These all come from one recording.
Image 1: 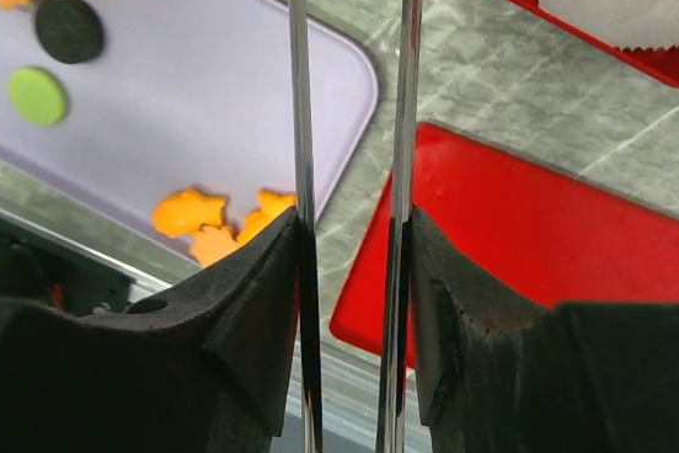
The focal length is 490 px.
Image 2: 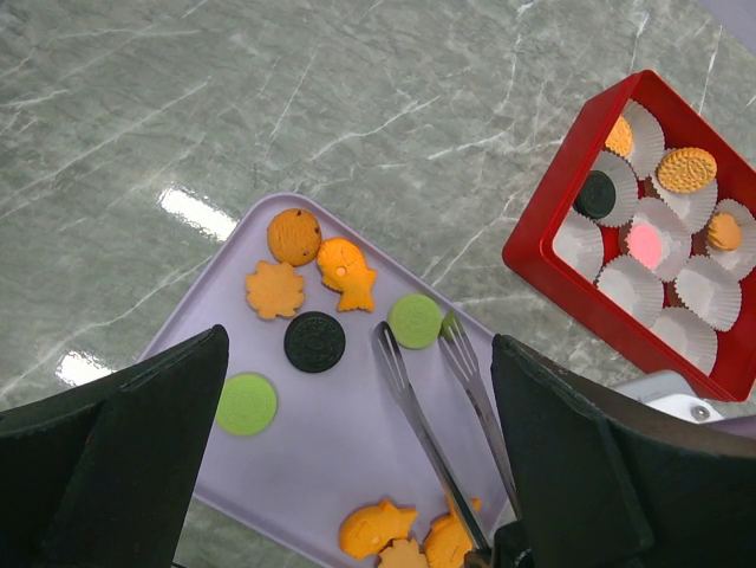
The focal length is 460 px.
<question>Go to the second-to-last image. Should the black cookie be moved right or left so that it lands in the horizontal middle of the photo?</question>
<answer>Right</answer>
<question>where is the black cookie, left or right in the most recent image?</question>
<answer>Right</answer>
